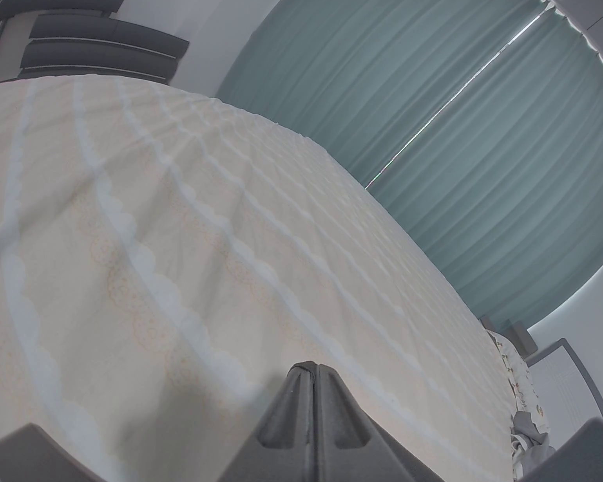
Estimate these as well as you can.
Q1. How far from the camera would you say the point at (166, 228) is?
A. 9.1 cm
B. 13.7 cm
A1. B

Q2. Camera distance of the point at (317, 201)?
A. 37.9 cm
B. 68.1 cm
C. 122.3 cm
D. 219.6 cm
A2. A

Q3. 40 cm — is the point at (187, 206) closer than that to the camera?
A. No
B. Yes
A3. B

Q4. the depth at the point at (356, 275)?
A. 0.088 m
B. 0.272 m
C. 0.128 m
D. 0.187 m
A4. B

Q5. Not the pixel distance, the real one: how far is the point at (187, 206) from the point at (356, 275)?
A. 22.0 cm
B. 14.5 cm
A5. A

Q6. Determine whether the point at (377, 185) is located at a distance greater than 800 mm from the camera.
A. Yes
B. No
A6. A

